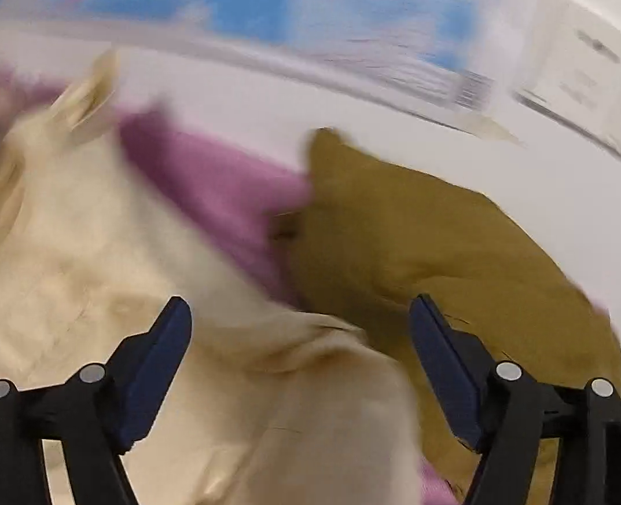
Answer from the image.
Give me the depth of the olive garment at x=441, y=241. Use a full sentence.
From the viewpoint of this photo, the olive garment at x=441, y=241 is 24.6cm away.
Would the spot at pixel x=4, y=332 be farther from the viewpoint than the spot at pixel x=149, y=57?
Nope
Of the spot at pixel x=151, y=136 and the spot at pixel x=400, y=75, which has the smaller depth? Use a full sentence.
Between the spot at pixel x=151, y=136 and the spot at pixel x=400, y=75, the lens is nearest to the spot at pixel x=400, y=75.
What's the distance from my viewpoint to the spot at pixel x=558, y=101? Use a full sentence.
Measured from the camera, the spot at pixel x=558, y=101 is 22.8cm away.
which is nearer, the spot at pixel x=399, y=111 or the spot at pixel x=427, y=340
Use a full sentence.
Of the two, the spot at pixel x=399, y=111 and the spot at pixel x=427, y=340, the one nearest the camera is the spot at pixel x=427, y=340.
Judging from the image, how far is the spot at pixel x=151, y=136 from the olive garment at x=441, y=241? Use a full sentence.
As the crow flies, the spot at pixel x=151, y=136 to the olive garment at x=441, y=241 is 29.5cm.
